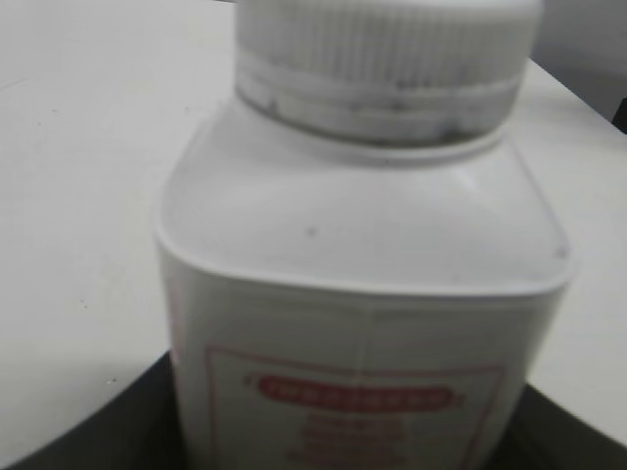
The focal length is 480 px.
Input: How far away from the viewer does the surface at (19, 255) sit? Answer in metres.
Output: 0.171 metres
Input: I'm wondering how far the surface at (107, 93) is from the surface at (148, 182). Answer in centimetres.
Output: 11.6 centimetres
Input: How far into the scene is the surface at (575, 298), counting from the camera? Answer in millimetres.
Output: 186 millimetres
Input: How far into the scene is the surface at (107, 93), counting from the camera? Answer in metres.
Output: 0.304 metres
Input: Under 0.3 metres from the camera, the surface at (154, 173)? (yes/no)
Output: yes
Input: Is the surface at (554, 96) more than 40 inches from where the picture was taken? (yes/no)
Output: no
